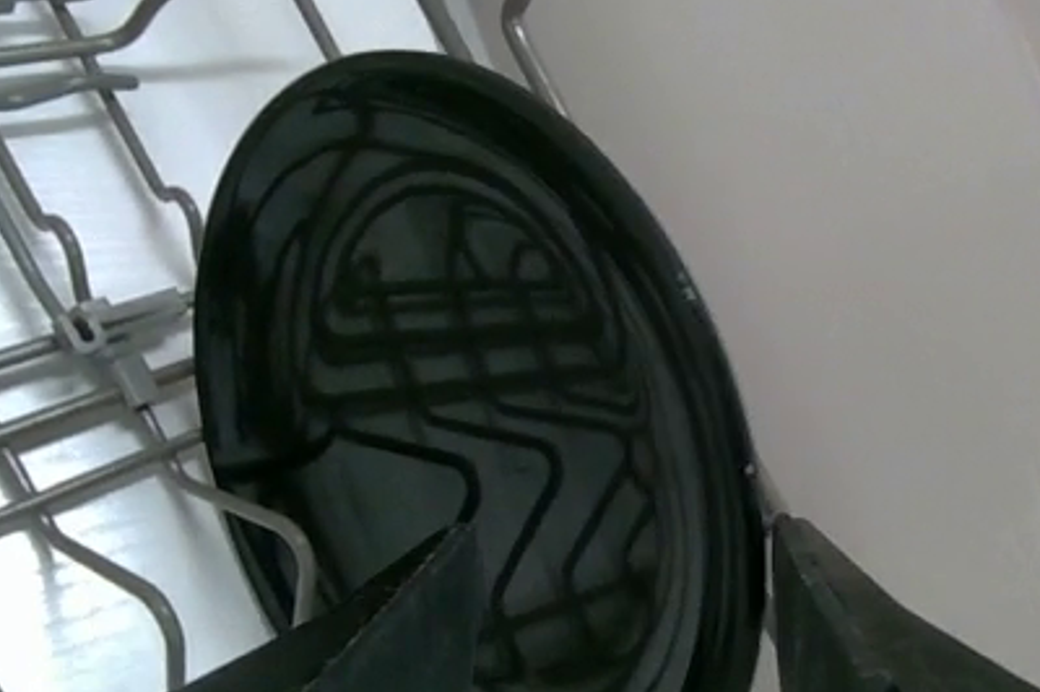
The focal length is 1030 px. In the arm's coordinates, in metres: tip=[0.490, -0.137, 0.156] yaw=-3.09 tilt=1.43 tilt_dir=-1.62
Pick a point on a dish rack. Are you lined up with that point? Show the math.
Dish rack: pixel (16, 472)
Spot straight below the gripper: (512, 608)
Gap right in the image ~ -0.074 m
Gap up in the image ~ 0.037 m
Image right, in the arm's axes = (cos(yaw), sin(yaw)) = (cos(-3.09), sin(-3.09)) = (-0.999, -0.052)
Image up, in the arm's axes = (-sin(yaw), cos(yaw)) = (0.052, -0.999)
Move = gap right * image right + gap up * image up = -0.074 * (-0.999, -0.052) + 0.037 * (0.052, -0.999) = (0.076, -0.033) m
New position = tip + move = (0.490, -0.137) + (0.076, -0.033) = (0.566, -0.170) m
Length of the move = sqrt(0.076**2 + (-0.033)**2) = 0.083 m
Lined up (within 0.02 m)? 0.083 >= 0.02, so no
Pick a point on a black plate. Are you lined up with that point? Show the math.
Black plate: pixel (451, 321)
Spot straight below the gripper: (512, 608)
Gap right in the image ~ -0.021 m
Gap up in the image ~ 0.044 m
Image right, in the arm's axes = (cos(yaw), sin(yaw)) = (cos(-3.09), sin(-3.09)) = (-0.999, -0.052)
Image up, in the arm's axes = (-sin(yaw), cos(yaw)) = (0.052, -0.999)
Move = gap right * image right + gap up * image up = -0.021 * (-0.999, -0.052) + 0.044 * (0.052, -0.999) = (0.023, -0.043) m
New position = tip + move = (0.490, -0.137) + (0.023, -0.043) = (0.513, -0.180) m
Length of the move = sqrt(0.023**2 + (-0.043)**2) = 0.049 m
Lined up (within 0.02 m)? 0.049 >= 0.02, so no
